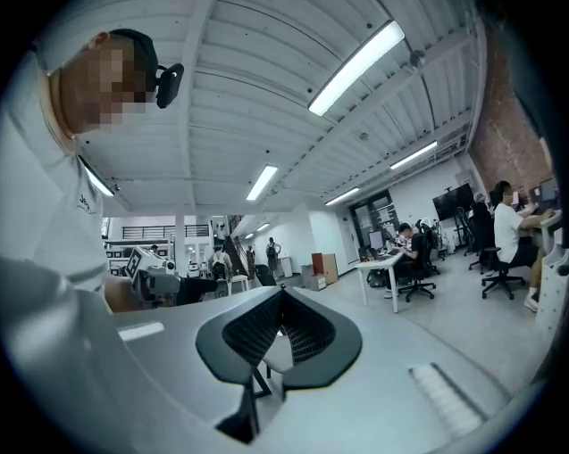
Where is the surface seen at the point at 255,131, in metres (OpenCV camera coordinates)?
(-0.420, -1.360, 1.654)

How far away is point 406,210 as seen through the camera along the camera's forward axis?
359.9cm

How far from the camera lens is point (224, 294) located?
2534 millimetres

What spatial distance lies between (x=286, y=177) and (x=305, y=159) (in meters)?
0.731

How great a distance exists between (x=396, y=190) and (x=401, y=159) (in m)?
2.058

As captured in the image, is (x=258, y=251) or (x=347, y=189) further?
(x=258, y=251)

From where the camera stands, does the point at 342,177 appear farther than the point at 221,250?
Yes

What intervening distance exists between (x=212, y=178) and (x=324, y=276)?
377.7 centimetres

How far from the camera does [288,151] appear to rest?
2207 millimetres

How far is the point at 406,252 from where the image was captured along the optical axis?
173.9 cm

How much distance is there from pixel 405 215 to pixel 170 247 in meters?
6.801

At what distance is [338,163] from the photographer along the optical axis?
281.7 centimetres

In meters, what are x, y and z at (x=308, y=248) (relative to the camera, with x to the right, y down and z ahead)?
(0.793, 0.708, 4.412)

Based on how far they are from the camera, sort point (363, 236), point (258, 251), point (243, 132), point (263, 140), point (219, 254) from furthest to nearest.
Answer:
point (258, 251), point (363, 236), point (219, 254), point (263, 140), point (243, 132)

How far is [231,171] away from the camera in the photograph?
2.461 metres

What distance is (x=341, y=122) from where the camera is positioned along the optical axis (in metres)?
1.599

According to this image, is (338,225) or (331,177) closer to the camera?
(331,177)

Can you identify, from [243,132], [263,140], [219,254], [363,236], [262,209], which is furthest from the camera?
[363,236]

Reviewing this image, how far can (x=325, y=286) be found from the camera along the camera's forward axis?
11.828ft

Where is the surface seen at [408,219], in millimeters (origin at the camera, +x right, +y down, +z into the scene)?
(4103, -186, 3574)

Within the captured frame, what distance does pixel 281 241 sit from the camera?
18.232ft

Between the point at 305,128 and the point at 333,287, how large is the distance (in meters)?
3.683

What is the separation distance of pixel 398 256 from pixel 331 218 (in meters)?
3.230
